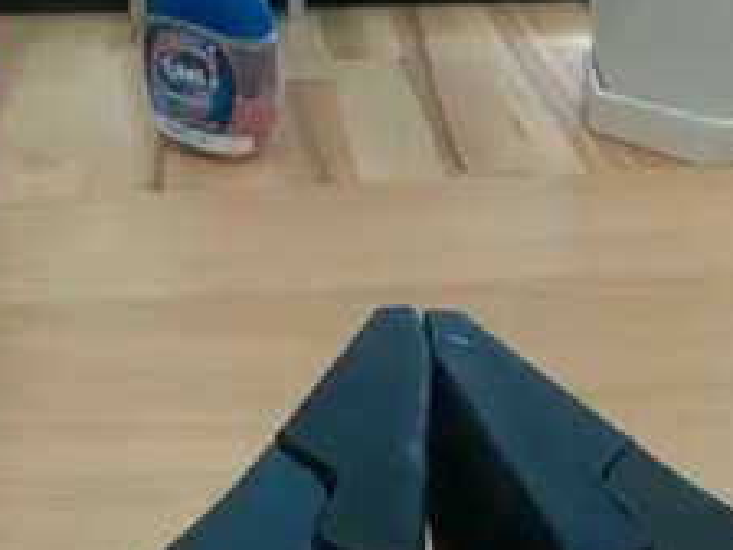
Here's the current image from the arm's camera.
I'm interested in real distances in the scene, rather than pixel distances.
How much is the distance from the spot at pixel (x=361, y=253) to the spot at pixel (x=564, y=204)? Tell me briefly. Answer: Somewhere around 82mm.
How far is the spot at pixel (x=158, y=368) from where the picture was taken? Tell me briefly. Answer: Approximately 308mm.
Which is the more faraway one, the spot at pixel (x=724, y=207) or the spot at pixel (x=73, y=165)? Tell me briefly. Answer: the spot at pixel (x=73, y=165)
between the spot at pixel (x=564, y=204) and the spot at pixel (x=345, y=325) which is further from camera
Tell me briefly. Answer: Farther: the spot at pixel (x=564, y=204)
